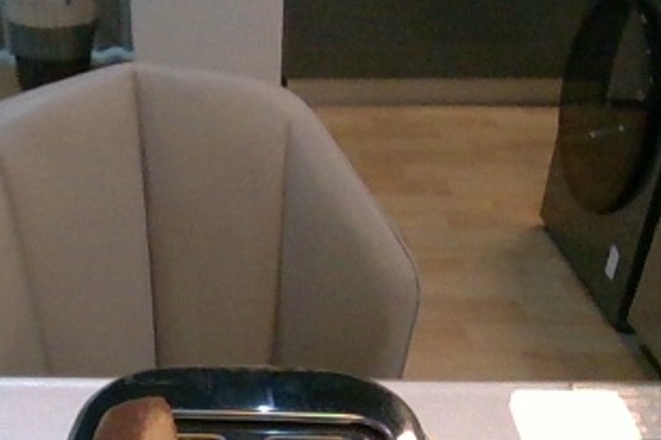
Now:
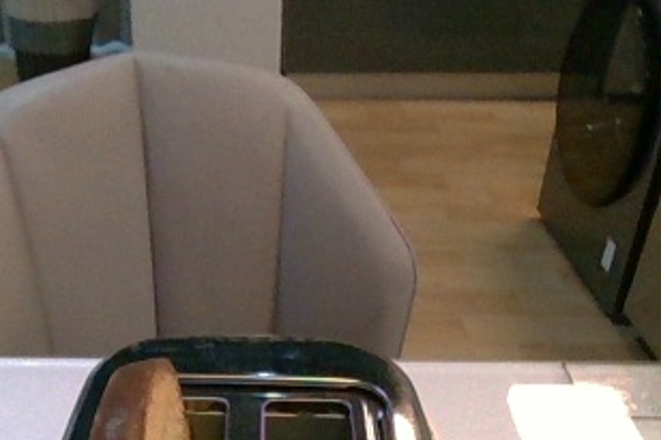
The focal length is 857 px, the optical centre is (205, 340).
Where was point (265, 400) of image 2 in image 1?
[263, 437]
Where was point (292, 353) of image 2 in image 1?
[293, 385]
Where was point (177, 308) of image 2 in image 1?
[176, 322]
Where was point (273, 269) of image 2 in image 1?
[274, 283]
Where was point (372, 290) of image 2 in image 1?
[374, 306]
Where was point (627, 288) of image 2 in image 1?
[631, 297]
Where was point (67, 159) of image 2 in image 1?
[64, 173]
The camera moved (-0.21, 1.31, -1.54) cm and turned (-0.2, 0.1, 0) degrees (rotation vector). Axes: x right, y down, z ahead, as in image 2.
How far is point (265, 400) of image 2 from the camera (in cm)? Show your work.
Same point in image 1: (263, 437)
Lens distortion: small
Corrected for the turn = (263, 437) rotated by (0.2, -0.1, 0) degrees = (261, 434)
Parallax in y = 434 − 400 = 34 px
Pixels from centre = 434 − 340 = 94 px
Depth = (focal length × move down − pixels from centre × move ahead) / parallax = (857 × 1.31 − 94 × (-1.54)) / 34 = (1122.67 − (-144.76)) / 34 = 1267.43 / 34 = 37.3 cm
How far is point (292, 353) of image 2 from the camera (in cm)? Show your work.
Same point in image 1: (293, 385)
Lens distortion: small
Corrected for the turn = (293, 385) rotated by (0.2, -0.1, 0) degrees = (291, 382)
Parallax in y = 382 − 353 = 29 px
Pixels from centre = 382 − 340 = 42 px
Depth = (focal length × move down − pixels from centre × move ahead) / parallax = (857 × 1.31 − 42 × (-1.54)) / 29 = (1122.67 − (-64.68)) / 29 = 1187.35 / 29 = 40.9 cm
